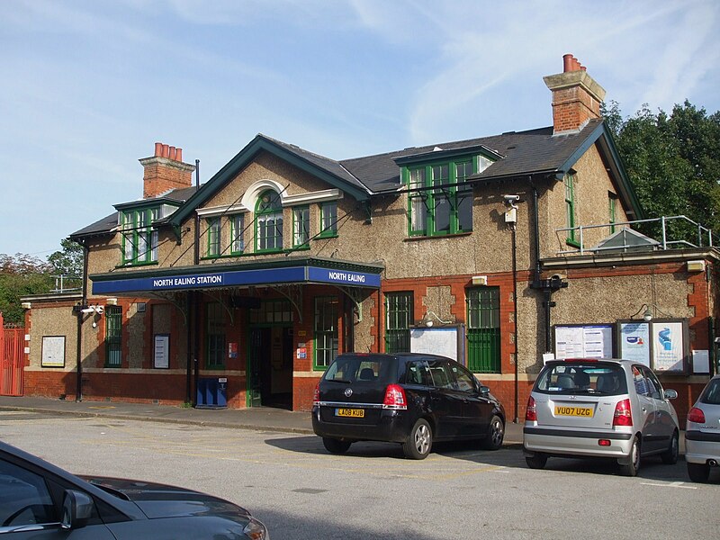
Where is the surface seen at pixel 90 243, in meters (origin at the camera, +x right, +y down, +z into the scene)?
(-9.32, -0.92, 28.20)

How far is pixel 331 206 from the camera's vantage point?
2247 cm

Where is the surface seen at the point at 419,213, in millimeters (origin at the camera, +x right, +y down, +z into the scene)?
(1540, -1448, 21000)

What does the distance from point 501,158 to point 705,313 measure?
6.47 meters

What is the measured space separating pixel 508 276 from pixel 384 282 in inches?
137

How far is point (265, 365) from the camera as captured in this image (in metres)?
24.8

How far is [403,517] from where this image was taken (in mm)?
8055

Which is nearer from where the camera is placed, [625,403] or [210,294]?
[625,403]

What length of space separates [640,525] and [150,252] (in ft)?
69.6

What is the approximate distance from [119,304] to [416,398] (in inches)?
663

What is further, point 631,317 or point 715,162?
point 715,162

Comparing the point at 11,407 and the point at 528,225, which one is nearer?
the point at 528,225

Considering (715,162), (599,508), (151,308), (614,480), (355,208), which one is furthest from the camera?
(715,162)

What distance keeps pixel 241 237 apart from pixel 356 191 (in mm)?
4542

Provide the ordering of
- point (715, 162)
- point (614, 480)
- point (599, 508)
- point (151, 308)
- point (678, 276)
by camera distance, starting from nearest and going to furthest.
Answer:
1. point (599, 508)
2. point (614, 480)
3. point (678, 276)
4. point (151, 308)
5. point (715, 162)

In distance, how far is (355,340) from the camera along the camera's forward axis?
21656 mm

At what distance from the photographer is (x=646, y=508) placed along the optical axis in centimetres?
863

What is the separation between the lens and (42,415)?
75.6ft

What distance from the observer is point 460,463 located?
1270 cm

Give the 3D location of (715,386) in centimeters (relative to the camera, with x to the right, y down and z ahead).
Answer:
(460, 151, 1054)

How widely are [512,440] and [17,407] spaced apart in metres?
16.3

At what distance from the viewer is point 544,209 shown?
19.0 meters

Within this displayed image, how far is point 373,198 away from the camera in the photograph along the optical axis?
21438mm
